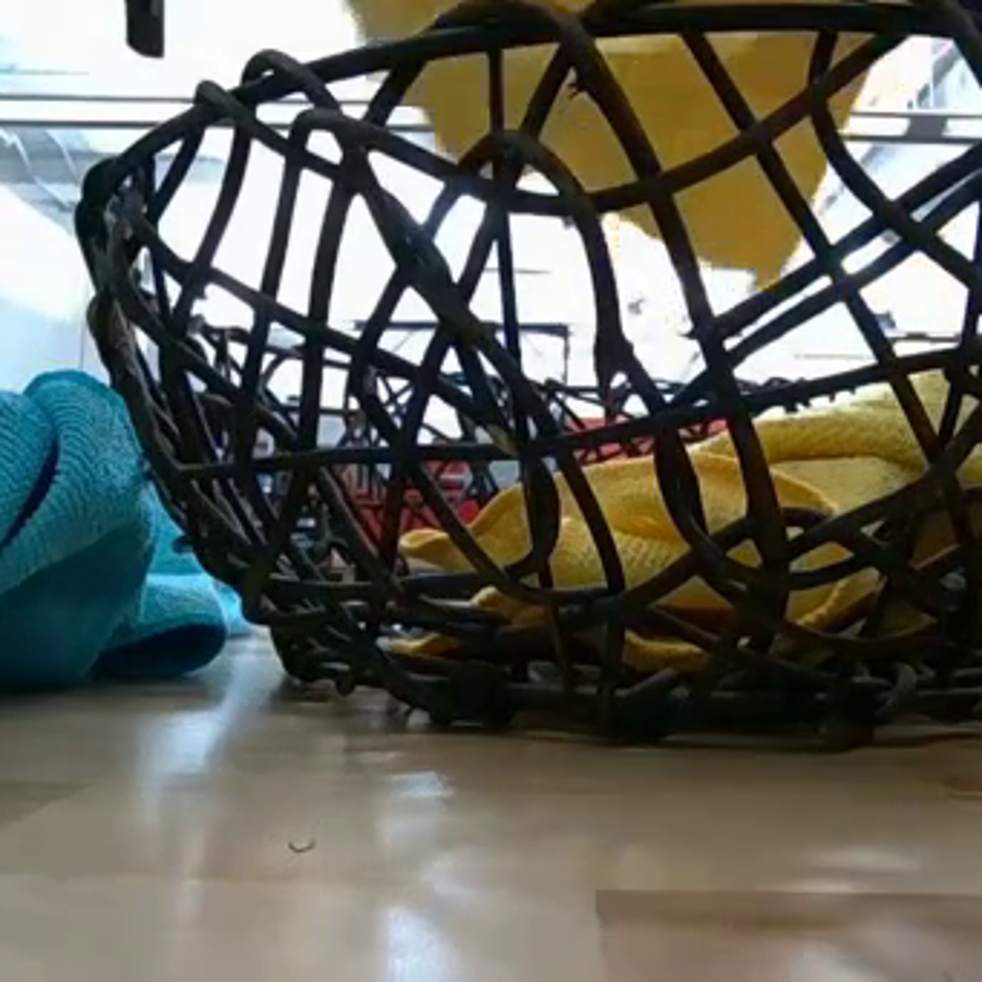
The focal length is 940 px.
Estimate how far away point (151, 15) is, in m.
0.517
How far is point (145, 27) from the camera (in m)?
0.522
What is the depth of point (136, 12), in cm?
51.4
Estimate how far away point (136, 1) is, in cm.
50.9
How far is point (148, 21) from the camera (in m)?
0.520
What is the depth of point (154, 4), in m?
0.512
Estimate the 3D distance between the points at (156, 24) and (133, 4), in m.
0.015
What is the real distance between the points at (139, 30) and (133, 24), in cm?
0.4
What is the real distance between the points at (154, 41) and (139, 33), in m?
0.008
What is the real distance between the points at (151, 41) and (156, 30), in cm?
0.8
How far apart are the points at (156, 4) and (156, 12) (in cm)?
0.5
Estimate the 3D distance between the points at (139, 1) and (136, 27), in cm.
1.6
